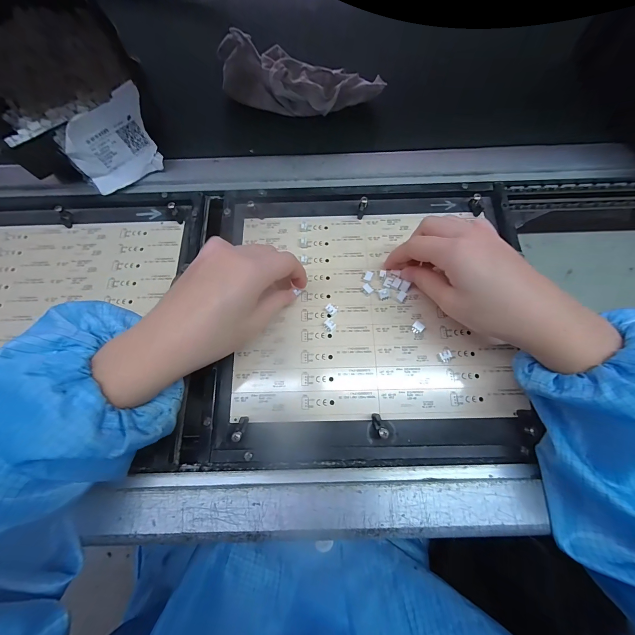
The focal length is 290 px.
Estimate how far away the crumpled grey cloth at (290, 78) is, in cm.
34.2
